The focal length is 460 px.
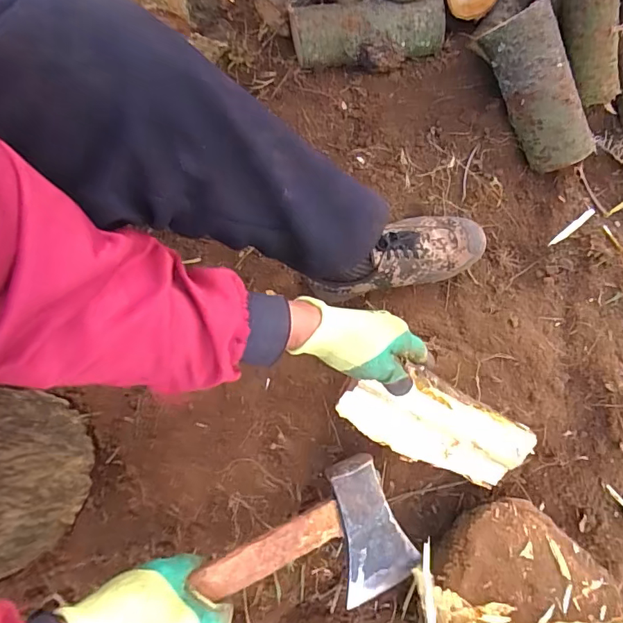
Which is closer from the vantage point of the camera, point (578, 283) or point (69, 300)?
point (69, 300)

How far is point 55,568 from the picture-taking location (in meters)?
0.699

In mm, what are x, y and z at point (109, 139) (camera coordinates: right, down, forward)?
(-124, -112, 304)

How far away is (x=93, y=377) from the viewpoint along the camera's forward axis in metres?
0.377

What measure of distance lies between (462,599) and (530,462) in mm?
217

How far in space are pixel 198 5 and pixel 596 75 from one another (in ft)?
2.146

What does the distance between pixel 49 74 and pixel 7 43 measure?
1.13 inches

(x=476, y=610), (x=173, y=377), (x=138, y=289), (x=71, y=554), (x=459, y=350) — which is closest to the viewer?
(x=138, y=289)

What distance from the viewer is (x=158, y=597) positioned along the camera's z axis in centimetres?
49.2

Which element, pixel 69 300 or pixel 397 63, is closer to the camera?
pixel 69 300

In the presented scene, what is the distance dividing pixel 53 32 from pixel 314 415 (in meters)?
0.516

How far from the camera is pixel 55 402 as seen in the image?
74.0 cm

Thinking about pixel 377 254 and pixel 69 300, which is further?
pixel 377 254

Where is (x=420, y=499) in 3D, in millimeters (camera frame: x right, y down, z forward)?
(164, 261, 666)

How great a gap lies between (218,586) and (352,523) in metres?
0.151

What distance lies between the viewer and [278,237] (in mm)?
492

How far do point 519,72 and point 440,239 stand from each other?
0.961 ft

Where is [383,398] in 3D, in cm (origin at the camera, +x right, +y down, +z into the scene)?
(8.9, 9.6, 53.1)

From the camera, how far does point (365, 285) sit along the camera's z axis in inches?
26.58

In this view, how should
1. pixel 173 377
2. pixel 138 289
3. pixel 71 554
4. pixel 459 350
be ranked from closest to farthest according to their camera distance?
pixel 138 289
pixel 173 377
pixel 459 350
pixel 71 554

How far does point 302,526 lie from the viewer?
0.547 metres

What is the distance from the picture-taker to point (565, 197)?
711mm

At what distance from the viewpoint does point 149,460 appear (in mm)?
669
